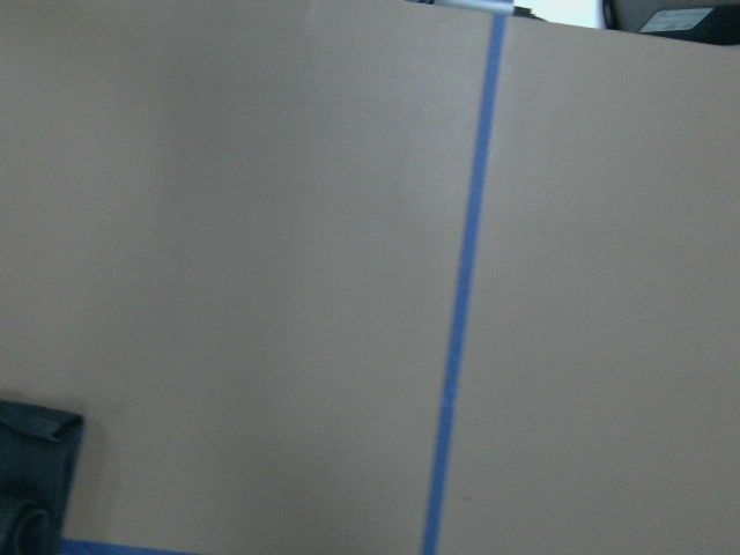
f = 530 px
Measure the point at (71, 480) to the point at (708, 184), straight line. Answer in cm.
Best guess: 46.7 cm.
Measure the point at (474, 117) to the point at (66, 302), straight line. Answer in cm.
Best guess: 30.2 cm.
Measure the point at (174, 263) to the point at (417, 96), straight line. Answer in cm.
Best guess: 20.4 cm.
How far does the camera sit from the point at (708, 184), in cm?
38.3 cm.
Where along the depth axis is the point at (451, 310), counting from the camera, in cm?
It's roughly 36.1 cm from the lens.
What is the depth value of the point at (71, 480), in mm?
Maybe 321 mm.
